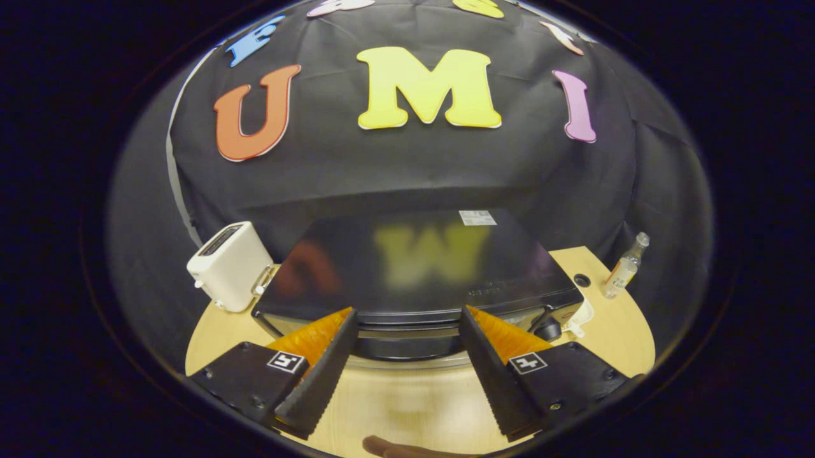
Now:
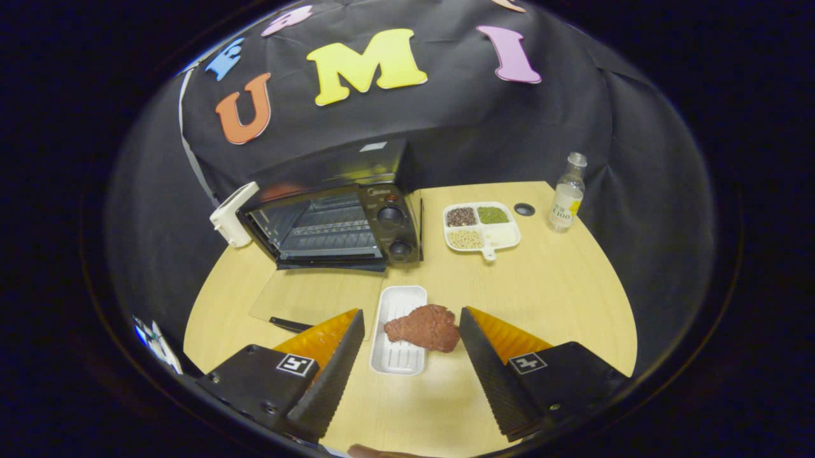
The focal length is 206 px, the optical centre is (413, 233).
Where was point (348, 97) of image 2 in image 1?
[404, 125]
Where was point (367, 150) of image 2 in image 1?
[474, 224]
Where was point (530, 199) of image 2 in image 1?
[583, 269]
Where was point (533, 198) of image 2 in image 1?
[584, 267]
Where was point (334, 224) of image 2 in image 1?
hidden
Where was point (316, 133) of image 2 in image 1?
[349, 169]
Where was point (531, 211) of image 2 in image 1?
[587, 281]
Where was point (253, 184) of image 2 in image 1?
[249, 227]
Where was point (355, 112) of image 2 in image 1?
[409, 148]
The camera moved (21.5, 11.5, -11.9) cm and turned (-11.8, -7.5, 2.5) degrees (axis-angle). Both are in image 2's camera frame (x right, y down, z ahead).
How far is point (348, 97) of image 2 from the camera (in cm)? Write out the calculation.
Same point in image 1: (404, 125)
Lens distortion: too large to triangulate
Depth by eye ≈ 46.7 cm
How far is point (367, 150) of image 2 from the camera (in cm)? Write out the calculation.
Same point in image 1: (474, 224)
Lens distortion: too large to triangulate
Depth by eye ≈ 38.9 cm
